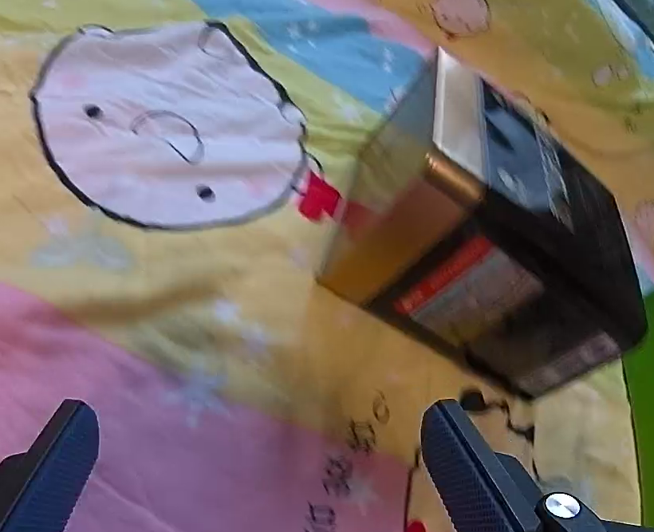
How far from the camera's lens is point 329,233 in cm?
25.3

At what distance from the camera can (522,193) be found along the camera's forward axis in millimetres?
191

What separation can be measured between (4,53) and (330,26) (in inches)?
10.10

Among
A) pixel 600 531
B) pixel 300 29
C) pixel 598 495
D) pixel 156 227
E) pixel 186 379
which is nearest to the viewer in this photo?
pixel 600 531

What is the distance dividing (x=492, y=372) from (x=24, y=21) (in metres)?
0.31

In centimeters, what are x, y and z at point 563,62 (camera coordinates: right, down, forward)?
(31.7, -26.2, 55.3)

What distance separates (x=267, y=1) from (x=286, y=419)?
12.12 inches

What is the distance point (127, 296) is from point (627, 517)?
1.201ft

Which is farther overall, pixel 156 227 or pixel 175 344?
pixel 156 227

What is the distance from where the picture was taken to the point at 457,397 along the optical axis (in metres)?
0.24

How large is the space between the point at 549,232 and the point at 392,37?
1.011ft

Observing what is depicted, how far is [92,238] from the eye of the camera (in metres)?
0.17

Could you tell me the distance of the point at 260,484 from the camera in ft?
0.53

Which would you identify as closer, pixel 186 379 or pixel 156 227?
pixel 186 379

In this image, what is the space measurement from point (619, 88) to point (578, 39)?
98 mm

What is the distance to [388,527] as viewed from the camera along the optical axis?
178mm

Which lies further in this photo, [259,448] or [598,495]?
[598,495]

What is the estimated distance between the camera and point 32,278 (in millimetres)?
151

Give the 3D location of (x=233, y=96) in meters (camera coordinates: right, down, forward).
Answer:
(-0.051, -0.096, 0.263)

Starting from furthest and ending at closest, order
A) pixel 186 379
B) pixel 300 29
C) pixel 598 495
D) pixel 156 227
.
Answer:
pixel 300 29 > pixel 598 495 > pixel 156 227 > pixel 186 379

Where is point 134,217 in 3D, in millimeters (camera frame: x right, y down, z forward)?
(-78, -20, 190)

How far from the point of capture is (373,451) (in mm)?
196

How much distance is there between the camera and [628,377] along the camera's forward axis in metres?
0.37
